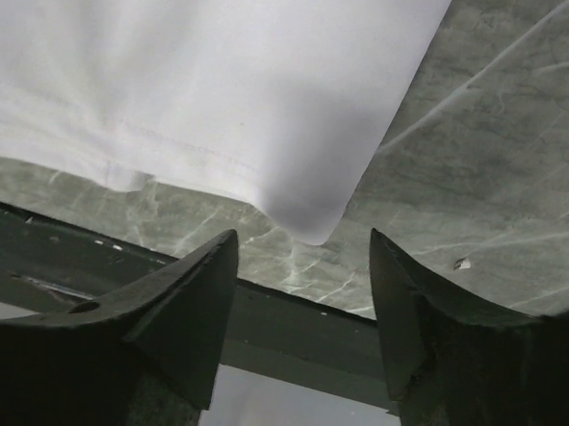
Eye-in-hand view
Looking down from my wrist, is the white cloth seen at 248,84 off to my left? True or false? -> True.
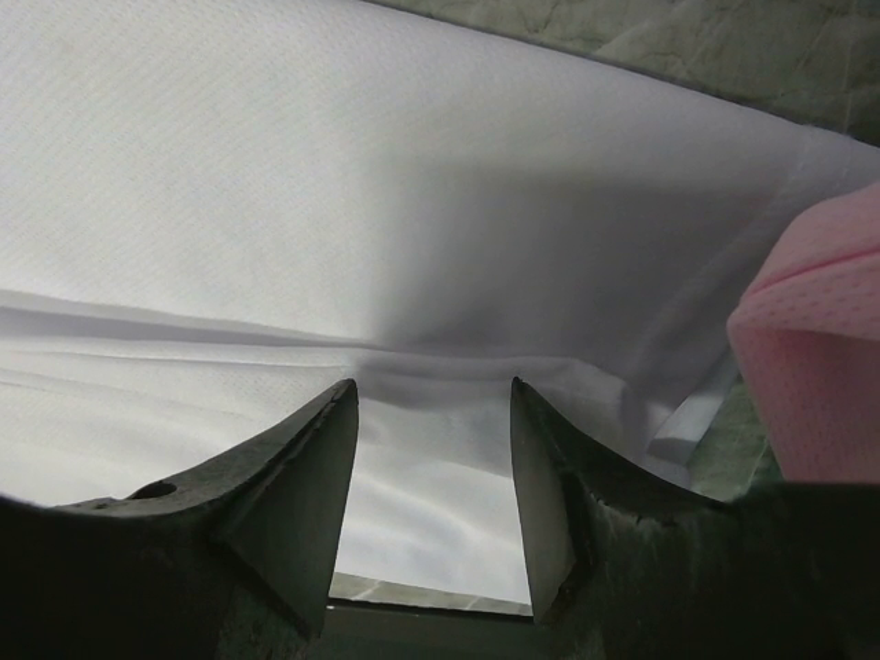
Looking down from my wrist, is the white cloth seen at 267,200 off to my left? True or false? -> True.
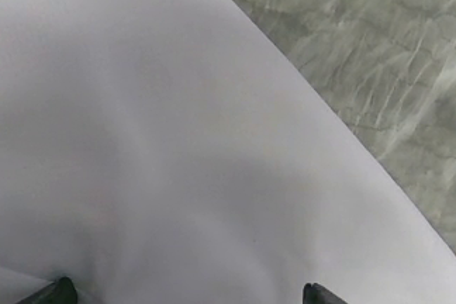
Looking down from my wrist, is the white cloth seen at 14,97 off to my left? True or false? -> True.
